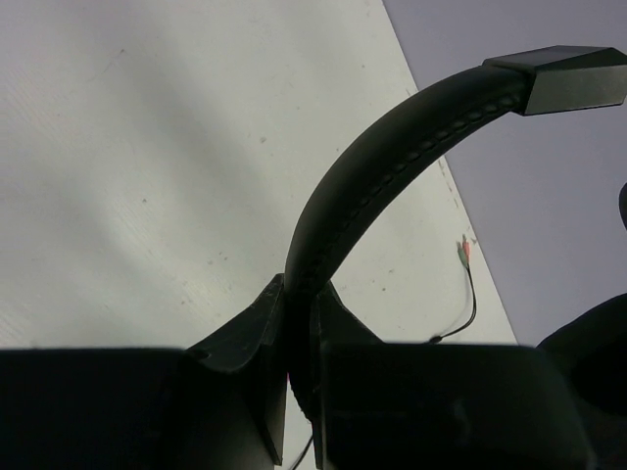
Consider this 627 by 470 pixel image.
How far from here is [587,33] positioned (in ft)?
1.168

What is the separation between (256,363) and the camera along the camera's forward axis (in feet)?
0.221

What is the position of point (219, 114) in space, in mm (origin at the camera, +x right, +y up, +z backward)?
(-93, 122, -369)

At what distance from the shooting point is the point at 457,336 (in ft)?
2.090

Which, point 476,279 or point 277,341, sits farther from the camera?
point 476,279

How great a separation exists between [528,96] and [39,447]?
0.105 meters

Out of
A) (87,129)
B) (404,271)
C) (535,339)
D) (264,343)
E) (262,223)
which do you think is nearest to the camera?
(264,343)

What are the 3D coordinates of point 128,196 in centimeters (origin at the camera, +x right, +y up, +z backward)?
(-16.2, 3.8, -32.9)

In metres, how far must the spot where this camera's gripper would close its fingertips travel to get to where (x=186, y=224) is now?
0.244

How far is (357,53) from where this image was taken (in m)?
0.459

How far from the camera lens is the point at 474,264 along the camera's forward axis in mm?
647

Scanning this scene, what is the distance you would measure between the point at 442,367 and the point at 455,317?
2.120 feet

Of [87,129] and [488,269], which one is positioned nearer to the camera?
[87,129]

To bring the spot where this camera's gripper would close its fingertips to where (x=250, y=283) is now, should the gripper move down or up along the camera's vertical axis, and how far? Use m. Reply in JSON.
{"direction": "down", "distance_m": 0.029}

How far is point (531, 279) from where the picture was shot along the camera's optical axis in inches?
24.34

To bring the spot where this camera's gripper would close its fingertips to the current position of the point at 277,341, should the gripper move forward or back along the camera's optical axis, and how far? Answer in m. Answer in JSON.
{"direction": "back", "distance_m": 0.051}

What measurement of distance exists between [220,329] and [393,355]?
0.065m

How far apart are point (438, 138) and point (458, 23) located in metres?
0.427

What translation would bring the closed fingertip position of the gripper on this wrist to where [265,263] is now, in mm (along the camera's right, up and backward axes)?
(-48, -9, -265)

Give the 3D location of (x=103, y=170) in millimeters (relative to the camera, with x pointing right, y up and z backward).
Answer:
(-177, 58, -316)

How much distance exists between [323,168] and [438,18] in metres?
0.220

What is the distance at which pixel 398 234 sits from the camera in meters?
0.530

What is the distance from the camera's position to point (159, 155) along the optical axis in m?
0.340

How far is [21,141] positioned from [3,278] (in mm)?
104

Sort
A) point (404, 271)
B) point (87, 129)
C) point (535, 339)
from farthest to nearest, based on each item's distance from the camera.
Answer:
1. point (535, 339)
2. point (404, 271)
3. point (87, 129)

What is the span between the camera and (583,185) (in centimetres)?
45.6

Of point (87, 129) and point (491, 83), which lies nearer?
point (491, 83)
